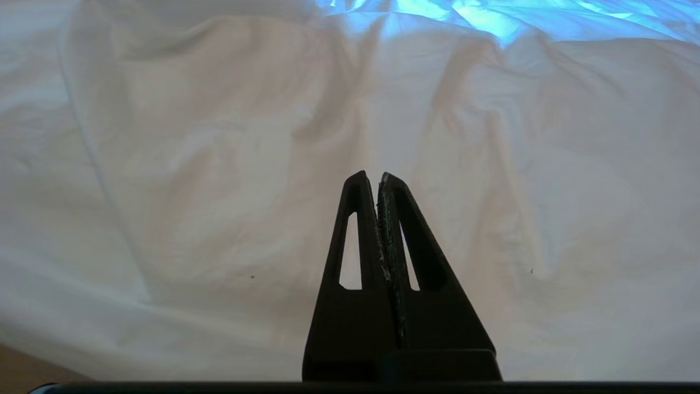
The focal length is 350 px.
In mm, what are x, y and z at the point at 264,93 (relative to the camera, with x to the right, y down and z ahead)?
(-84, -104, 348)

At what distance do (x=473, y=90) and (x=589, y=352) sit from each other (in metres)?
0.253

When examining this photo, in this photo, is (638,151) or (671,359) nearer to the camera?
(671,359)

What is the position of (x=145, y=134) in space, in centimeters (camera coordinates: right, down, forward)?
(-19.0, -5.9, 32.7)

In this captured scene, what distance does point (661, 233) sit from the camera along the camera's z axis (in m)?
0.261

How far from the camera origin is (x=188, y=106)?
0.336 m

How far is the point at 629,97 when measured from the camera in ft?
1.117

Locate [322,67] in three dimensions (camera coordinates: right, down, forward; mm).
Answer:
(-29, -141, 378)

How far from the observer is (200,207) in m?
0.307

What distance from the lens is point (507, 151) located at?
312 millimetres

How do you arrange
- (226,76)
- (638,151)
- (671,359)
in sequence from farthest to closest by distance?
(226,76) > (638,151) > (671,359)

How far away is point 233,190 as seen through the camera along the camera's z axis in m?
0.305

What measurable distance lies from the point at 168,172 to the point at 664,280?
0.404 m

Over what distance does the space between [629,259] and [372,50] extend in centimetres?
31.5

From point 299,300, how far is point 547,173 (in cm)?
23.5

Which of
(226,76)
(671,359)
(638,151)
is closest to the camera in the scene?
(671,359)

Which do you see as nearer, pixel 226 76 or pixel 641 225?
pixel 641 225

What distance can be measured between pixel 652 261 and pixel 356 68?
30.9cm

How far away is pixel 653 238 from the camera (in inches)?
10.27

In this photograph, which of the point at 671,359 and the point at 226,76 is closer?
the point at 671,359

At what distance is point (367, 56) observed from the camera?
393 mm

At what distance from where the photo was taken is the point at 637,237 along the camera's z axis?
263 mm

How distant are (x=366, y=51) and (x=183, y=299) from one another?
312 millimetres
